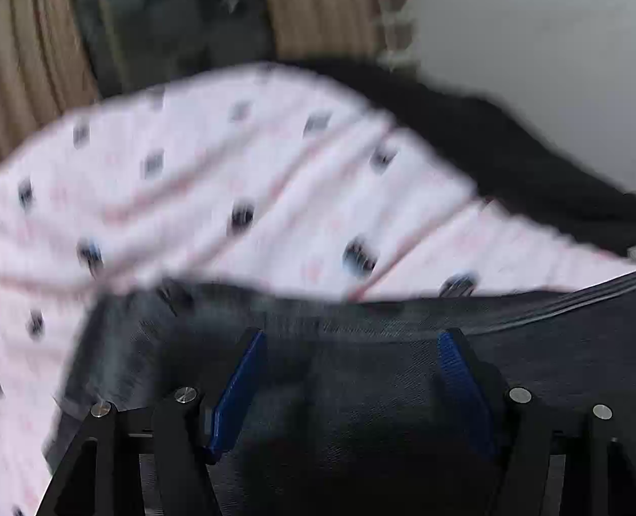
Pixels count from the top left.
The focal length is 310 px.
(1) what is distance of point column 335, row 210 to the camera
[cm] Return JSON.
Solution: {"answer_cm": 31.3}
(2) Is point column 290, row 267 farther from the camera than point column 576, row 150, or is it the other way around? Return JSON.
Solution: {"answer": "point column 576, row 150"}
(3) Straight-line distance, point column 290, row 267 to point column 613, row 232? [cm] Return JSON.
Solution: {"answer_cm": 35.9}
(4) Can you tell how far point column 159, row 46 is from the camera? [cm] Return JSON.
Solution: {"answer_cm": 111.5}
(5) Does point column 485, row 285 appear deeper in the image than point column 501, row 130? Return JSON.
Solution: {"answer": false}
